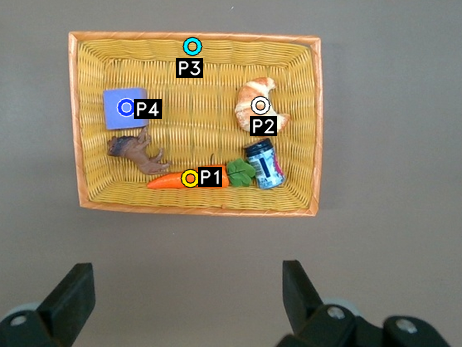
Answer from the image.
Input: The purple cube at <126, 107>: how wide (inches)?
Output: Approximately 3 in.
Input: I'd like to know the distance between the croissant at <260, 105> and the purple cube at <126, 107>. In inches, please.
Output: Approximately 8 in.
